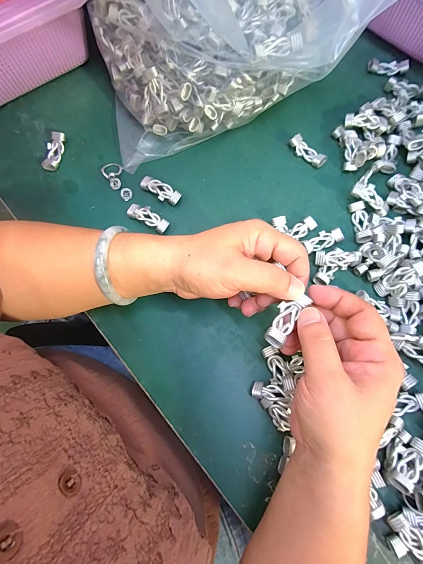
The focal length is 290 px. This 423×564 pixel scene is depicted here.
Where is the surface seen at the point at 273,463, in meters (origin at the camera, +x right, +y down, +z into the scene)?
(0.054, 0.159, 0.255)

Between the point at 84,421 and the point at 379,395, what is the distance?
18.8 centimetres

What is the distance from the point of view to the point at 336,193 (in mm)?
326

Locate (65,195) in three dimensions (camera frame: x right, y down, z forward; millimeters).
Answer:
(-162, -96, 321)

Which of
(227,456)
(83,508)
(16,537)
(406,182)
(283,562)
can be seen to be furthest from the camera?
(406,182)

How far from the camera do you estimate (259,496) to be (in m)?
0.249

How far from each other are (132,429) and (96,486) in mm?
105

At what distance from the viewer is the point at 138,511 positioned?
0.173 m

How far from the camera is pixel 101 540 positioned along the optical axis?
0.496ft

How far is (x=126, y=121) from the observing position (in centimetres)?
34.7

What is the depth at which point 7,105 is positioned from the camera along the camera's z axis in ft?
1.134

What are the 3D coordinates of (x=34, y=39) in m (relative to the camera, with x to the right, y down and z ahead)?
(-0.175, -0.239, 0.288)

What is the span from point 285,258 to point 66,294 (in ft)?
0.594

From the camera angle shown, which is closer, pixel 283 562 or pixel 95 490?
pixel 95 490

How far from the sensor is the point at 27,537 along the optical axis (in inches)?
5.37

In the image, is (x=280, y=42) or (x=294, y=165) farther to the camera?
(x=294, y=165)

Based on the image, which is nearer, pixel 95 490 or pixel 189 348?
pixel 95 490

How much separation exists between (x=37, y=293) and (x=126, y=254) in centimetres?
8.4

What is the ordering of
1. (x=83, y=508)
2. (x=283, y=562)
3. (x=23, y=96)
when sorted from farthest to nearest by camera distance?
(x=23, y=96) > (x=283, y=562) > (x=83, y=508)

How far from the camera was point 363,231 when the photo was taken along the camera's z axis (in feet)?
0.992

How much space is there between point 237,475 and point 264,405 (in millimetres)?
64

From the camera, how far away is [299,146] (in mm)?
334

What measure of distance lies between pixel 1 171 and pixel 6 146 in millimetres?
33
